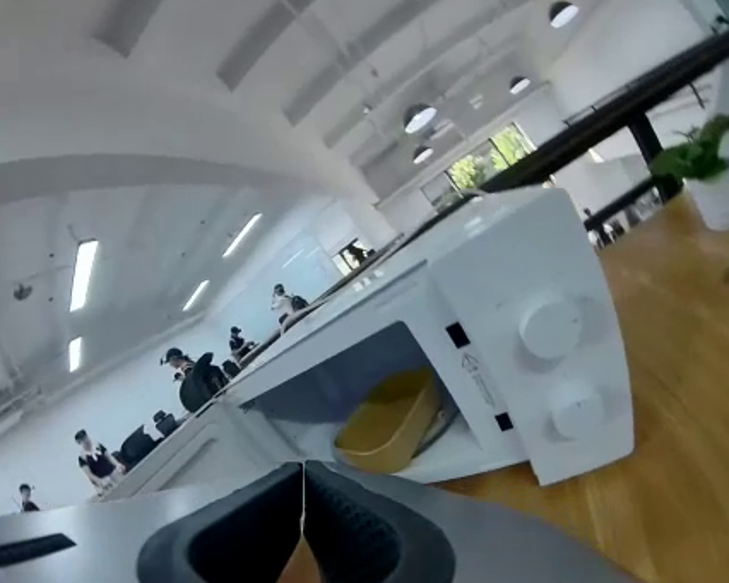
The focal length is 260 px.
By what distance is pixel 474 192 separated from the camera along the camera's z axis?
1.307ft

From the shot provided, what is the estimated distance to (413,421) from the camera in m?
0.304

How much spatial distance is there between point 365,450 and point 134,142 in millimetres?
1744

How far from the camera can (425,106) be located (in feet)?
11.682

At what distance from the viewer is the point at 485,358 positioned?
7.44 inches

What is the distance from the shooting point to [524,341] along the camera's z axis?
0.163m

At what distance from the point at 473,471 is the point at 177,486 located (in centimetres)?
36.8

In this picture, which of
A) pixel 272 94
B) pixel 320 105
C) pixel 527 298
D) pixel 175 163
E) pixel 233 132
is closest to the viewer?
pixel 527 298

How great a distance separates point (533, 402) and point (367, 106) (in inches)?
226.30

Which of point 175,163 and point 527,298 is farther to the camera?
point 175,163

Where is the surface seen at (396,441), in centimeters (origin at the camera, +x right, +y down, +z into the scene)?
(4.3, 17.4, 27.6)

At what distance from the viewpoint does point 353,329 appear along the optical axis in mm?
242

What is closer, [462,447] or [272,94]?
[462,447]

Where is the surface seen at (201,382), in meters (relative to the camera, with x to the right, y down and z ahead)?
(-0.446, 0.244, 0.590)

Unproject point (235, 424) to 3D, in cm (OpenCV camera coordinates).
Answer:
(-18.7, 19.7, 31.8)

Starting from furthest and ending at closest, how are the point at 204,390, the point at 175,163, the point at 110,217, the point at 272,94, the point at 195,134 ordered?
the point at 272,94
the point at 110,217
the point at 195,134
the point at 175,163
the point at 204,390

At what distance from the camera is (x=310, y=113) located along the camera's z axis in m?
3.973

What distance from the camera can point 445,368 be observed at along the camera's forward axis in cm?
23.2

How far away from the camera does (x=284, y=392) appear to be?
419 millimetres

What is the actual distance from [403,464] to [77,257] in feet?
10.526

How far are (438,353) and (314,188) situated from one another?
3.593m

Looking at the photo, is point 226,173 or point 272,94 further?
point 272,94

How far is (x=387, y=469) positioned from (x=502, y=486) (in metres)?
0.135
